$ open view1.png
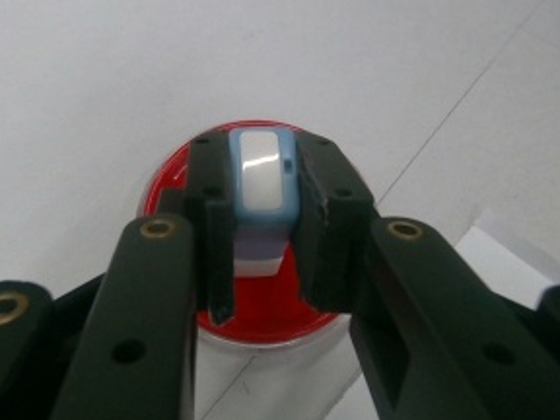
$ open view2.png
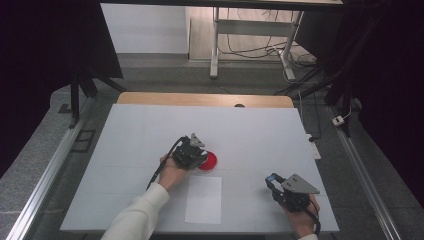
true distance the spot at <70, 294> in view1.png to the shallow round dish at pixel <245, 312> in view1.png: 2.5 in
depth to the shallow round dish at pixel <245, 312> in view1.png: 5.0 in
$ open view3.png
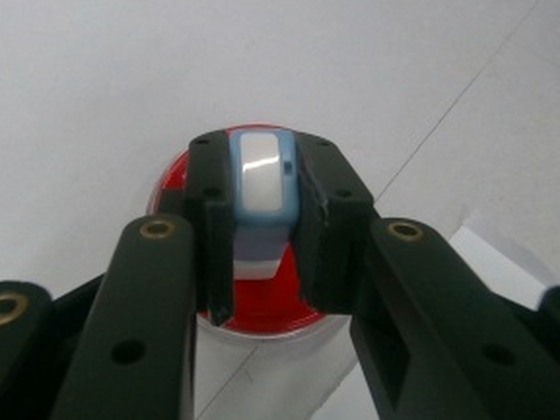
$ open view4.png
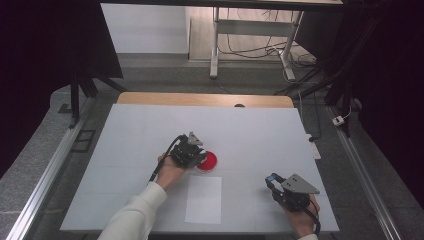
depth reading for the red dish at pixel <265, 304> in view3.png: 5.3 in
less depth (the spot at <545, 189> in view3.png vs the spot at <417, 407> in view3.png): The spot at <417, 407> in view3.png
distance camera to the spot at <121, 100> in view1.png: 6.5 in
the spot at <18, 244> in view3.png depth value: 5.7 in
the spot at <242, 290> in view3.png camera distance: 5.4 in
